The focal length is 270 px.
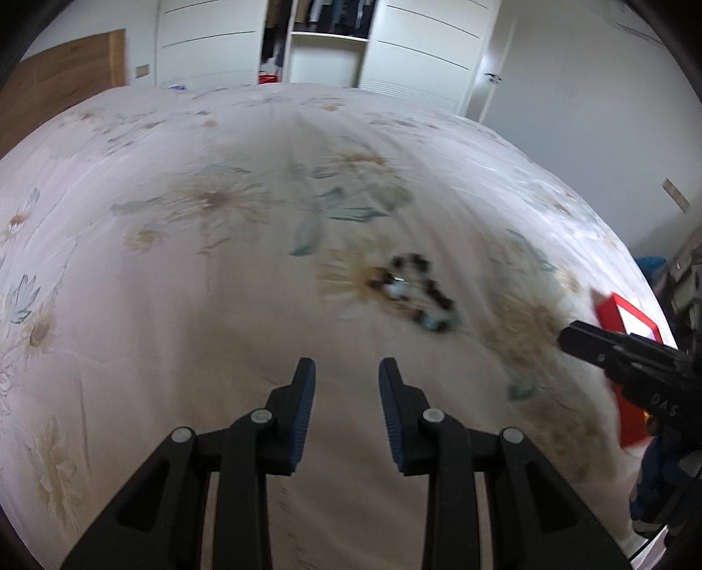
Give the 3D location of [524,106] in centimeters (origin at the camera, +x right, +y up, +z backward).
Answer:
(168.7, 180.8, -166.8)

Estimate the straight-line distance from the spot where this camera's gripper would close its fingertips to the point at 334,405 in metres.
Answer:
0.039

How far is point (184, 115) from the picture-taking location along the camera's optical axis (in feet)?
1.435

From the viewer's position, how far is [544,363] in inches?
7.59

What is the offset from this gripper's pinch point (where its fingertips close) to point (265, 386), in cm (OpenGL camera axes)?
(-4.9, -2.0, -1.9)

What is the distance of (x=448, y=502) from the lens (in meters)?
0.044

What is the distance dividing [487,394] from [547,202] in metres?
0.469

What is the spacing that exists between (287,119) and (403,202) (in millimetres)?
356

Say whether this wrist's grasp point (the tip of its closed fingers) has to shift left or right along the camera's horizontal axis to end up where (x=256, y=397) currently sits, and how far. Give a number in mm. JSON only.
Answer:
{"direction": "left", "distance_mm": 53}

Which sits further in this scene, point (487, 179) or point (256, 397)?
point (487, 179)

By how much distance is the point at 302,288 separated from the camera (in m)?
0.196

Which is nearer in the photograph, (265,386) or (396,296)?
(265,386)

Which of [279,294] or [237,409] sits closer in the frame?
[237,409]

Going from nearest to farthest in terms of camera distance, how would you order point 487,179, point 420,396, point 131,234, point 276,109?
1. point 420,396
2. point 131,234
3. point 487,179
4. point 276,109

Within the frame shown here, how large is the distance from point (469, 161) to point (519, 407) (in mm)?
460

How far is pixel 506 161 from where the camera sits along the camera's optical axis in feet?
1.806

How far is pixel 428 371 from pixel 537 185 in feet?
1.865

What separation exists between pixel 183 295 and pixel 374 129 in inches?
18.44

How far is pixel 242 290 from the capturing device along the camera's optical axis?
18.4 centimetres

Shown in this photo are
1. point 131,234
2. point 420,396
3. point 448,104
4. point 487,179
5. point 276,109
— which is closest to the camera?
point 420,396

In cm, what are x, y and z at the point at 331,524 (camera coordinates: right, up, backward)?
(-0.9, -12.1, -10.5)

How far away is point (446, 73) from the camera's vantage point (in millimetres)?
1333

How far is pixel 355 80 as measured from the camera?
158.1 cm

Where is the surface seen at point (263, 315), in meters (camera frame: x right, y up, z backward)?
(-0.057, -0.013, -0.177)

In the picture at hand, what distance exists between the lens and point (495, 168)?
1.519 ft

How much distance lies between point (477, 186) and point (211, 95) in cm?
86.9

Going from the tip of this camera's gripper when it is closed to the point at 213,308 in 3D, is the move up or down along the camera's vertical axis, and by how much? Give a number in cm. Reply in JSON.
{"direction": "up", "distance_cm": 2.6}
